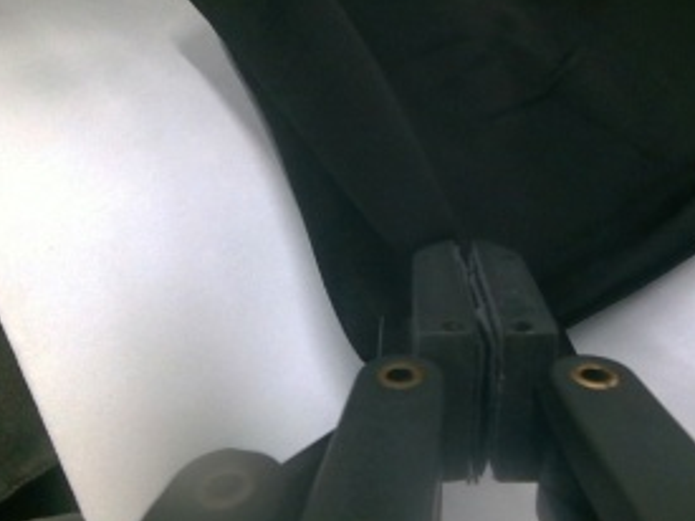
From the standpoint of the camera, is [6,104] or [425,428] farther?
[6,104]

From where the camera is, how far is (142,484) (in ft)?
0.477

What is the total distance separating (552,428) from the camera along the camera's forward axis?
0.066 meters

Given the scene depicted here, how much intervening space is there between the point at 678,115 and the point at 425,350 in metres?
0.143

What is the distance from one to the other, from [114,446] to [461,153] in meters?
0.125

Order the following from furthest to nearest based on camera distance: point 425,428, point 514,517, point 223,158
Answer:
point 223,158 → point 514,517 → point 425,428

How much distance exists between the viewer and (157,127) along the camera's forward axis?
20.4 cm

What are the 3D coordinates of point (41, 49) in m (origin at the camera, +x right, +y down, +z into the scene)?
(-0.120, -0.084, 0.231)

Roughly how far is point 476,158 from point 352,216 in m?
0.043

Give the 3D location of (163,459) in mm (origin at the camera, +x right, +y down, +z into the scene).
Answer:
(-46, 51, 147)

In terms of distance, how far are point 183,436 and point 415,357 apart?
0.098 meters

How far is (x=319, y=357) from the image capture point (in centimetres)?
14.7

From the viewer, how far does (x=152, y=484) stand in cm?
14.5

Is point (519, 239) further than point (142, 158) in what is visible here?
No

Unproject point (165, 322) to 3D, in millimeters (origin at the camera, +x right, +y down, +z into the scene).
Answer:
(-52, 18, 167)

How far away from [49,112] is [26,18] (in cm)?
5.6

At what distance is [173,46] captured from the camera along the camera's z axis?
22.4 cm

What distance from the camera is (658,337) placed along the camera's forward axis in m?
0.149

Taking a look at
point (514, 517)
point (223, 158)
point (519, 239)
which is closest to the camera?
point (514, 517)

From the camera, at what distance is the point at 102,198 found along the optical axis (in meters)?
0.193

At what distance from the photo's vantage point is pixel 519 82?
6.64 inches

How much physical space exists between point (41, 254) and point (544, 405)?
17.0 centimetres

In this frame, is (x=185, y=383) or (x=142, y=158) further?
(x=142, y=158)
